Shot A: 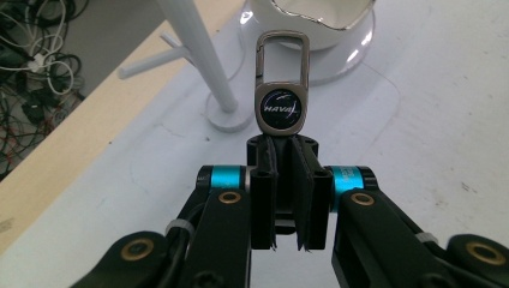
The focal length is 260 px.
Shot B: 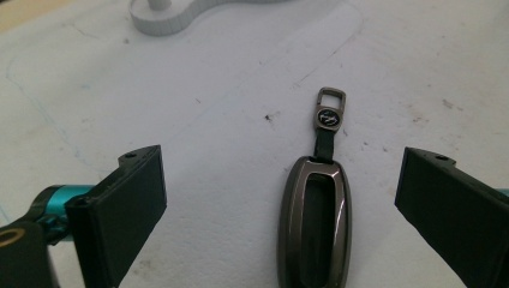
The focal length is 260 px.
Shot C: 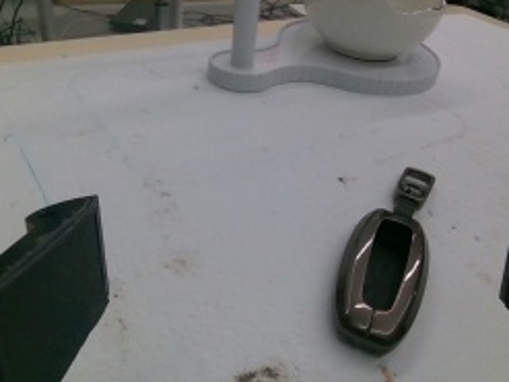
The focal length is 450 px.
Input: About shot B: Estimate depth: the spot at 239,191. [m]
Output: 0.173 m
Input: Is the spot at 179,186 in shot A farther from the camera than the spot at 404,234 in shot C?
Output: yes
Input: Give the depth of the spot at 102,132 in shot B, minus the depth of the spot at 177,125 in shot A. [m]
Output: -0.123 m
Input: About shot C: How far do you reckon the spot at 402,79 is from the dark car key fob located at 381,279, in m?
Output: 0.260 m
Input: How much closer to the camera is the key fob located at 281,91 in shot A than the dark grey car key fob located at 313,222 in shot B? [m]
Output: 0.063 m
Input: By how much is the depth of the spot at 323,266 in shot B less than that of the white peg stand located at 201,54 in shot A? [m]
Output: 0.053 m
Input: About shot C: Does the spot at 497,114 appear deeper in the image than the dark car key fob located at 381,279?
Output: yes
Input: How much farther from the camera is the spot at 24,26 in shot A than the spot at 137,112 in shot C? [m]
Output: 0.850 m
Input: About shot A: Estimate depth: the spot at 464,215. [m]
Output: 0.264 m
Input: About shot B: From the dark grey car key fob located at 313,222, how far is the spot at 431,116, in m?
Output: 0.135 m
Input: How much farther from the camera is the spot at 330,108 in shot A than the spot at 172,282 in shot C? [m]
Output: 0.091 m
